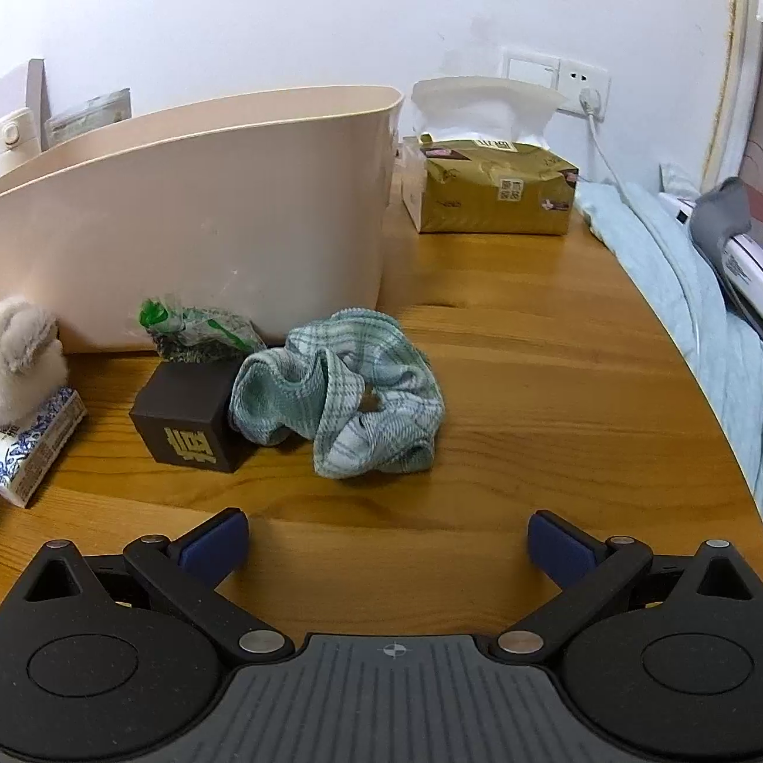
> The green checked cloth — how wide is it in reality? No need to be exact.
Probably around 0.09 m.
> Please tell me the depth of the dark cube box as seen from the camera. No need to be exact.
That's 0.15 m.
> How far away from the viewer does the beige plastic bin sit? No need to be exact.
I'd estimate 0.15 m.
